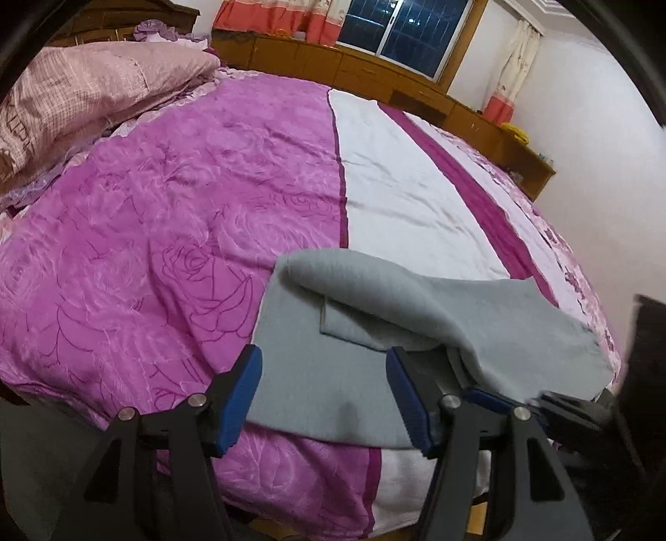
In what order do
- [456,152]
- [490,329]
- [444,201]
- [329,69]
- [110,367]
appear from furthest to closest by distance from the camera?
[329,69], [456,152], [444,201], [490,329], [110,367]

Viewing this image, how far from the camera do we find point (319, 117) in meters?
0.56

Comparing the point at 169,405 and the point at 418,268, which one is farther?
the point at 418,268

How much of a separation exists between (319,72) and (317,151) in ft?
6.55

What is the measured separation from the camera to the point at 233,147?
0.34 metres

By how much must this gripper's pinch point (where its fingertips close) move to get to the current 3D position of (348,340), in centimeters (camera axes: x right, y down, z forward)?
(1.9, 0.4, 4.3)

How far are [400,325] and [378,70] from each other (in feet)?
7.89

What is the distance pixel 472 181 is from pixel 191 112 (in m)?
0.76

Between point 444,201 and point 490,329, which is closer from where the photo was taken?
point 490,329

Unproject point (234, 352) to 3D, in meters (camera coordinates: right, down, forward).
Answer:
(-0.053, 0.041, 0.146)

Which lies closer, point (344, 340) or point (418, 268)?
point (344, 340)

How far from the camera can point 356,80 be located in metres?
1.68

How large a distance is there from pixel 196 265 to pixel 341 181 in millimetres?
257

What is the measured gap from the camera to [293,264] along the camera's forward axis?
18.0 centimetres

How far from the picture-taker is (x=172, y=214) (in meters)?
0.20

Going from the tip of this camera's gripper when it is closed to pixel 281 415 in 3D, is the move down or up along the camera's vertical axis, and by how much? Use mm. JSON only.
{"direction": "down", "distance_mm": 35}

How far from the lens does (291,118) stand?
50.2 cm

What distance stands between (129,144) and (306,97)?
2.188ft

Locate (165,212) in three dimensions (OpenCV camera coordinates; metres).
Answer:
(-0.146, -0.068, 0.200)

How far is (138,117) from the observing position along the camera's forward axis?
35.1 cm

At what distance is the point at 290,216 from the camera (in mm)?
255

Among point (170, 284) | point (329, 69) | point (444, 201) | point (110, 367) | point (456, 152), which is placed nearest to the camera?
point (110, 367)

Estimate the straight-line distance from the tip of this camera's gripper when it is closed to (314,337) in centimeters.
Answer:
3.5

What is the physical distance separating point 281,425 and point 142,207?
0.772 ft

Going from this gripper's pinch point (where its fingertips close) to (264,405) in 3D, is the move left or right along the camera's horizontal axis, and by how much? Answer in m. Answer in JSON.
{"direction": "left", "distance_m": 0.030}

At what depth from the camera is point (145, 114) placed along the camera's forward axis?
36.9 centimetres

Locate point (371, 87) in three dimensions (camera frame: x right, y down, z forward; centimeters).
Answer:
(43.4, -173.3, 172.3)
